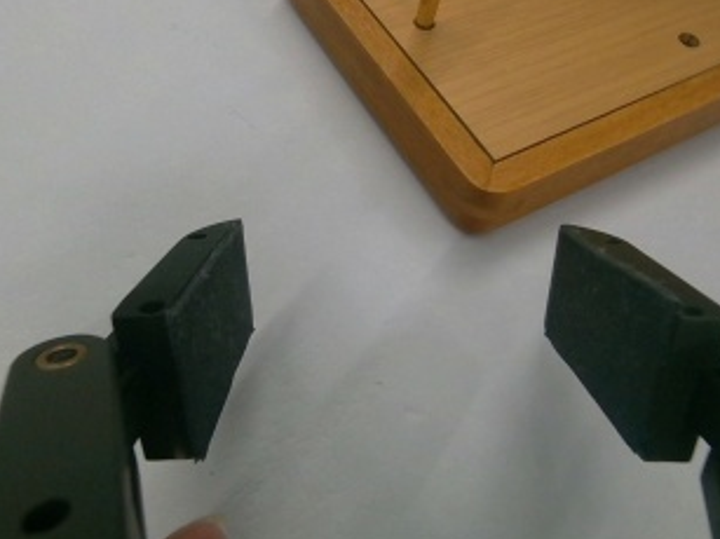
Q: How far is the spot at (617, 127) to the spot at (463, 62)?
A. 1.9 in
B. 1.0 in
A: A.
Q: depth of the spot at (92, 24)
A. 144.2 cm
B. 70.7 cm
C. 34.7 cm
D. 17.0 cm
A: D.
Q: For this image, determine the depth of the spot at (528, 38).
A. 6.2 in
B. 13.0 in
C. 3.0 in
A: A.
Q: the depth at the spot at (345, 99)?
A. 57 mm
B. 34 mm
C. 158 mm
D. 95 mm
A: C.
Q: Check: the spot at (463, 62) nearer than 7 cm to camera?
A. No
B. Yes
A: A.
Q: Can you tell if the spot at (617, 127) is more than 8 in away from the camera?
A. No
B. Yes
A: A.
